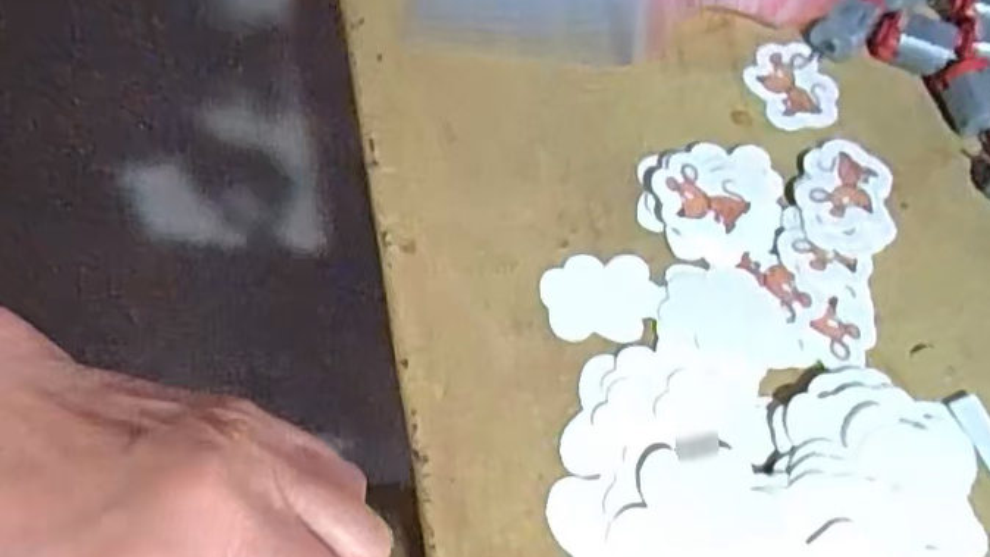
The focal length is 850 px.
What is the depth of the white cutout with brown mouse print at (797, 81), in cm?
34.3
